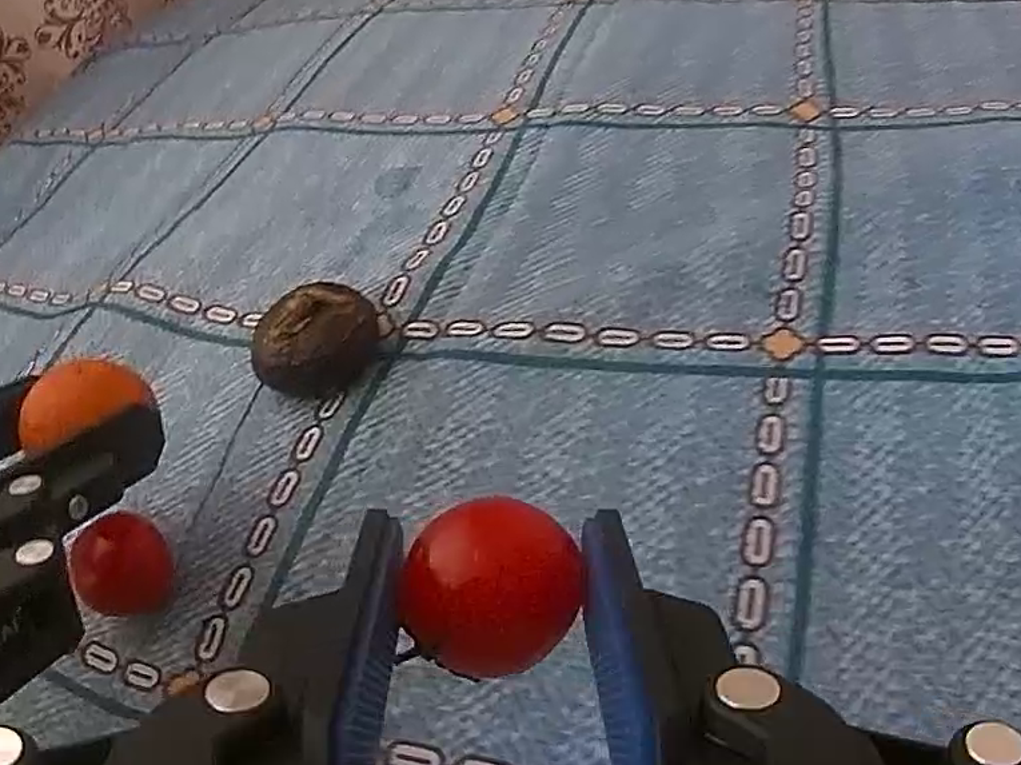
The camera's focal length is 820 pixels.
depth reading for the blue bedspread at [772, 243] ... 24 cm
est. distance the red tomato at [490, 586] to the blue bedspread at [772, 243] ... 17 cm
